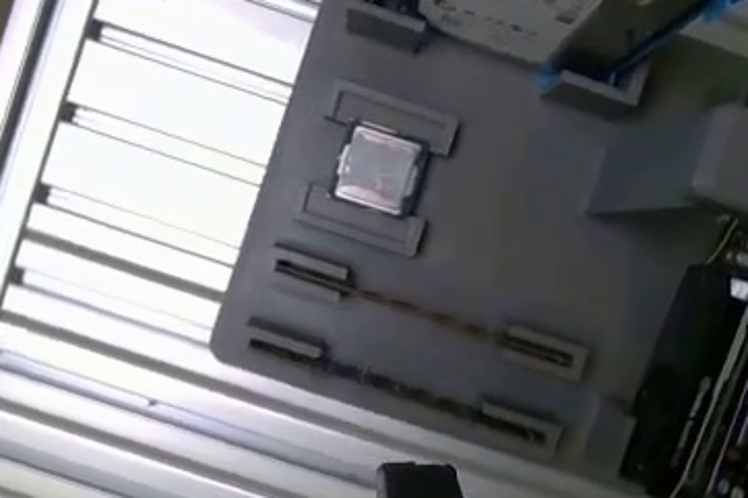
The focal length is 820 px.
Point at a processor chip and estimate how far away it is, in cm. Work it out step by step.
Position in the image: (379, 174)
Opposite edges: (339, 156), (418, 182)
Apparent size = sqrt((418 - 339)**2 + (182 - 156)**2) = 83 px
Actual size ~ 3.6 cm
Distance = focal length * actual size / apparent size = 820 * 3.6 / 83 = 35.6 cm
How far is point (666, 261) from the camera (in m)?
0.371
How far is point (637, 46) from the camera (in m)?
0.299
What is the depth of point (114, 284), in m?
0.377
